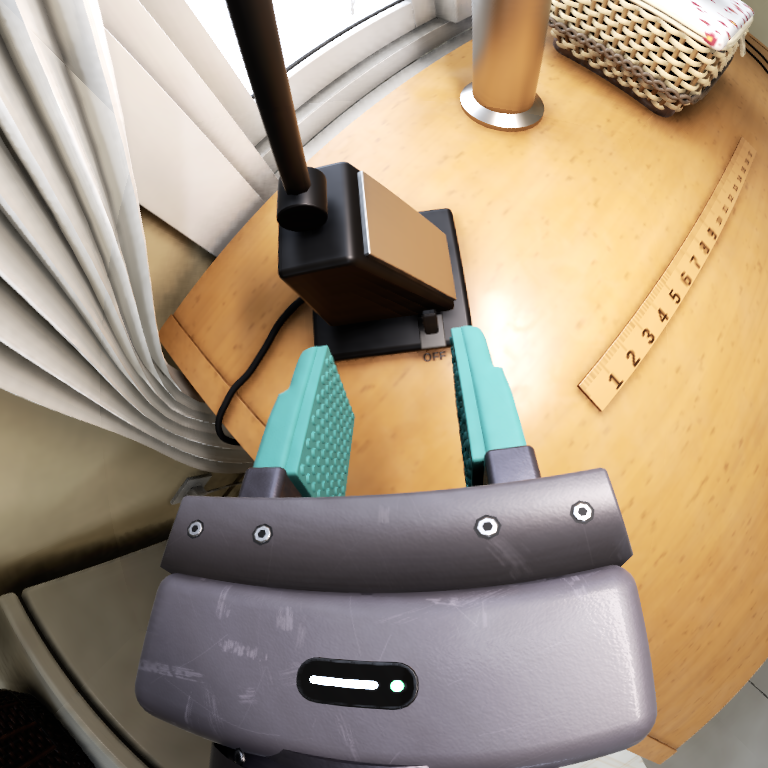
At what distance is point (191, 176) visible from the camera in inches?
9.19

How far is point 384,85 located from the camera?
1.199ft

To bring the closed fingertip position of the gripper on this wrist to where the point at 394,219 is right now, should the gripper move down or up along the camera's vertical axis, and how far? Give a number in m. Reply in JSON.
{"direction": "up", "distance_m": 0.091}

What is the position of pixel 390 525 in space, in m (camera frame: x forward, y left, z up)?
(0.062, -0.001, -0.026)

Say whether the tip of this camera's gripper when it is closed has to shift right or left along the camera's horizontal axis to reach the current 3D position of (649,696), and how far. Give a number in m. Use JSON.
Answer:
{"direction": "right", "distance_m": 0.035}

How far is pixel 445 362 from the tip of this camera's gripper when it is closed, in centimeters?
13.8

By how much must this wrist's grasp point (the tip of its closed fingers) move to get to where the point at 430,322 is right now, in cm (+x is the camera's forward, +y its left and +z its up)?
(11.0, -2.7, 3.9)

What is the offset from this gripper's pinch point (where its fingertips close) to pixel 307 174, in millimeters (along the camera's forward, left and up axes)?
(4, 38, 87)

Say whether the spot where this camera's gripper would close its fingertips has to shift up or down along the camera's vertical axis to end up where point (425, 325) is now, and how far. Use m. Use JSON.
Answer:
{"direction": "up", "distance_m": 0.038}

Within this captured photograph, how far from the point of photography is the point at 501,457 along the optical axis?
0.243 feet

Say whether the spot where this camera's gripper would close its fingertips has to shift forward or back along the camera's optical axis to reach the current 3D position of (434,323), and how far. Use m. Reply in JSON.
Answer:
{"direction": "forward", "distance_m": 0.111}

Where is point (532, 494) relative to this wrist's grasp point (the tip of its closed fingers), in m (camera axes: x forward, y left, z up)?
(-0.071, -0.022, -0.023)

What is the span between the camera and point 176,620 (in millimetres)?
52

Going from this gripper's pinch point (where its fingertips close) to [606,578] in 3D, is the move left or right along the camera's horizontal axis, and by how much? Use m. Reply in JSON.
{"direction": "right", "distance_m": 0.031}

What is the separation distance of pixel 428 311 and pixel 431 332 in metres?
0.019

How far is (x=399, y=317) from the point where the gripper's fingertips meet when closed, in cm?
13.7

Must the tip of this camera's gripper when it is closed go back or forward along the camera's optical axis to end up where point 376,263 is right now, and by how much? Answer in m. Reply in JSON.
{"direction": "forward", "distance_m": 0.044}

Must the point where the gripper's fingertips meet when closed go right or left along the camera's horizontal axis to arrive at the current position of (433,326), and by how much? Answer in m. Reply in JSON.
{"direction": "right", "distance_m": 0.029}
